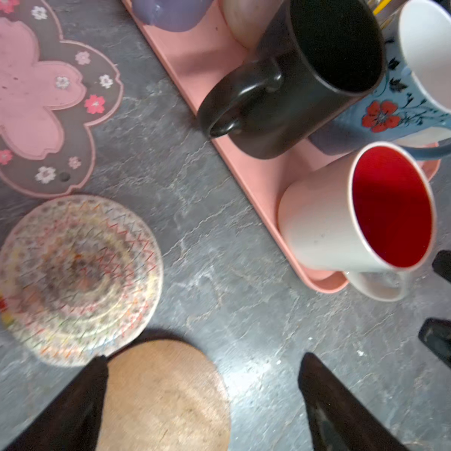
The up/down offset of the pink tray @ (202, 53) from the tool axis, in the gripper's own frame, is 11 centimetres up.
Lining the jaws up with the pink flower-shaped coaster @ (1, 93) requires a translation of 14 centimetres to the left and 8 centimetres up.
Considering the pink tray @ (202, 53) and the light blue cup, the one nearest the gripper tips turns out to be the light blue cup.
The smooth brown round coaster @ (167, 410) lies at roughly 17 centimetres from the camera.
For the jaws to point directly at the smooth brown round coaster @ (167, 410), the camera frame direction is down.
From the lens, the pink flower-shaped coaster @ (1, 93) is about 18 centimetres away.
